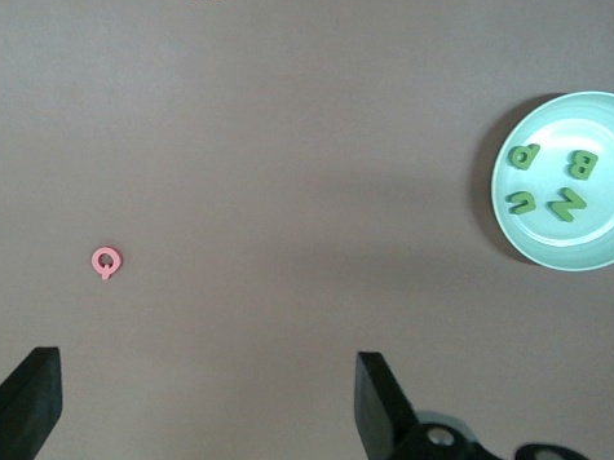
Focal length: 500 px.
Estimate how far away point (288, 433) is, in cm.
61.6
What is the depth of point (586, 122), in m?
0.551
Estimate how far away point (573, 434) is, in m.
0.613
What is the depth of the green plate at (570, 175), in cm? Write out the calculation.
Actual size ≈ 19.6 cm
Edge pixels: (570, 94), (570, 270)
Size in pixels = 270 − 94 = 176 px
Distance = focal length × actual size ÷ size in pixels = 500 × 19.6 ÷ 176 = 55.7 cm
